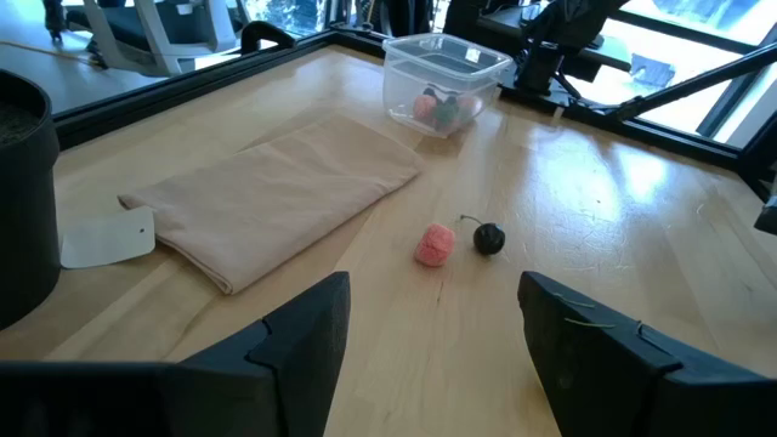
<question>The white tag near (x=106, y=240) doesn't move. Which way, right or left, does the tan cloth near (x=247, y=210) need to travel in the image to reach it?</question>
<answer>left</answer>
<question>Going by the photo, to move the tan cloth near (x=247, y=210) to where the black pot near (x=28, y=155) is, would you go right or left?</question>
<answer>left</answer>
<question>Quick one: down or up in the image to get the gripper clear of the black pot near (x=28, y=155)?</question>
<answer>down</answer>
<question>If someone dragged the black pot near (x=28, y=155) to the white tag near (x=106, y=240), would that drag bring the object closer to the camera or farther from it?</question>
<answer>farther</answer>
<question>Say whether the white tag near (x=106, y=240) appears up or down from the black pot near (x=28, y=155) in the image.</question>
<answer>down</answer>
